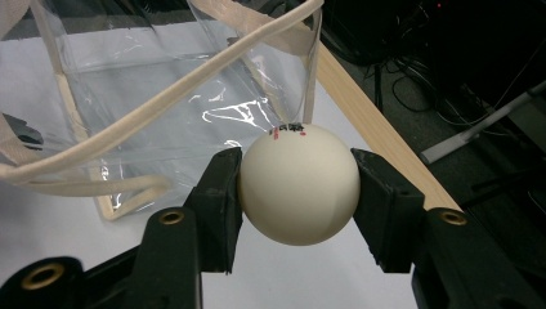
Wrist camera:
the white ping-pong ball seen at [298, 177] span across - 3.7 cm
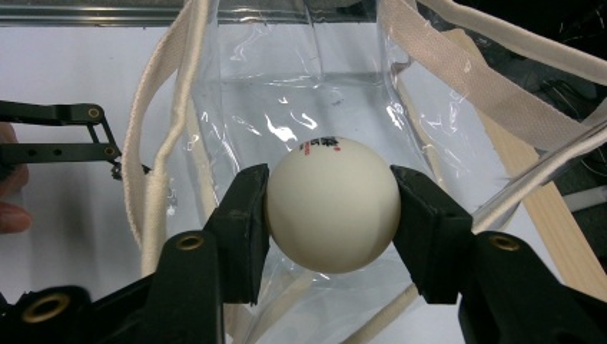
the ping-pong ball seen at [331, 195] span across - 3.7 cm
